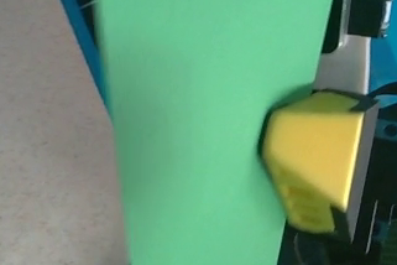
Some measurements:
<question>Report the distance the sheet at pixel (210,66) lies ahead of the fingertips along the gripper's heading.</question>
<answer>4.2 cm</answer>
